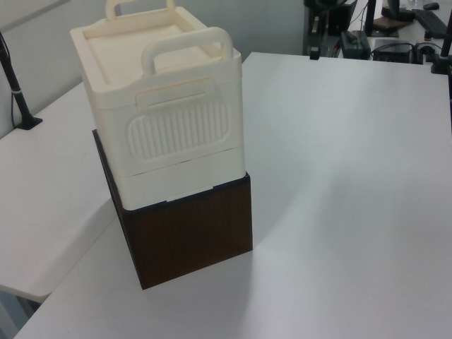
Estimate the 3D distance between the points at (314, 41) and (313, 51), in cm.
3.4
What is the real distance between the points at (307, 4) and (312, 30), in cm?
5.8
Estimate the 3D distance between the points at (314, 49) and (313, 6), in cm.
11.2
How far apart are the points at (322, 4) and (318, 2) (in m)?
0.009
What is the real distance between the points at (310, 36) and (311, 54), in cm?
7.8
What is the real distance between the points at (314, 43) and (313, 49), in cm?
2.9
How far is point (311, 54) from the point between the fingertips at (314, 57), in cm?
1.6
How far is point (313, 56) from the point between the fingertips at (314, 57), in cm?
1.6
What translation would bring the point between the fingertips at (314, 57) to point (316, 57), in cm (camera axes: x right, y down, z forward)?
0.2, 0.4, -1.6
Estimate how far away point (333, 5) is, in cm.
93.8
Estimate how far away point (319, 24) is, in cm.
95.5
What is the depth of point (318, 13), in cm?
94.2
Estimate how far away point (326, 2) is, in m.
0.927
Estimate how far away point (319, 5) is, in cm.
93.1
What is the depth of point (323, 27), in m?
0.976
